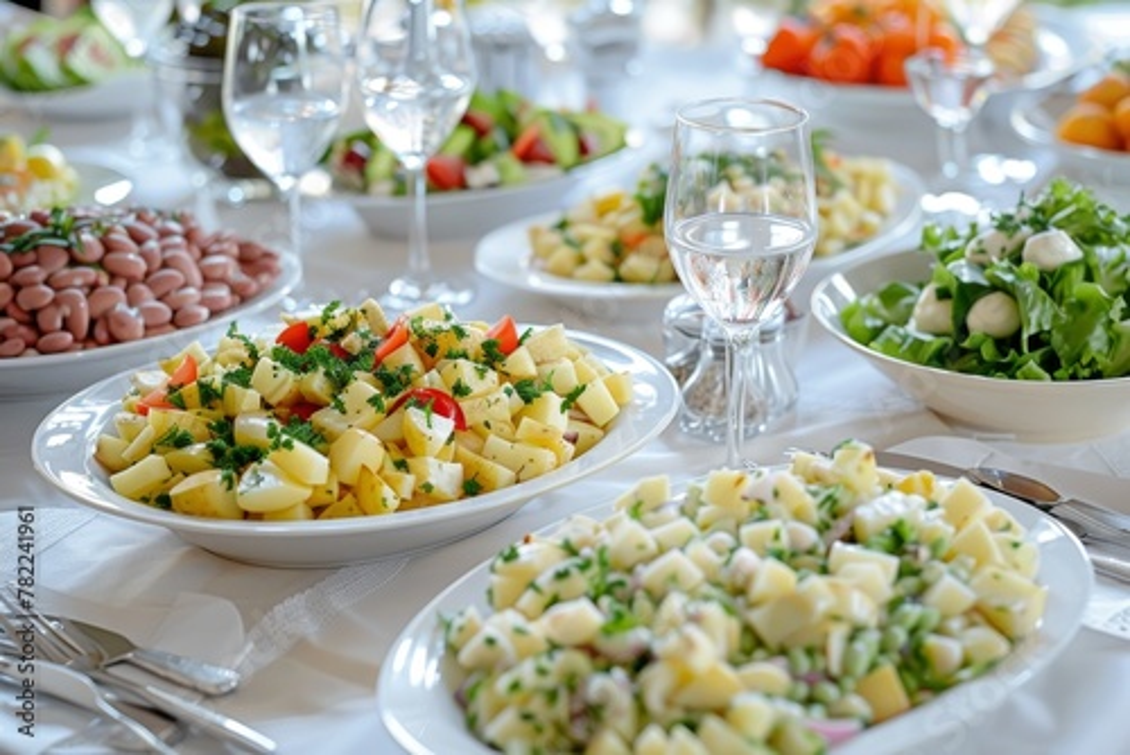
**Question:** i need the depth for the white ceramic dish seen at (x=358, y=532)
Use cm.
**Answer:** approximately 111.9 centimeters

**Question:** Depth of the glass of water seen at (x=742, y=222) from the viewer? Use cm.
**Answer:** approximately 116.8 centimeters

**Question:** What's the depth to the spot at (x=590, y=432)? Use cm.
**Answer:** approximately 120.5 centimeters

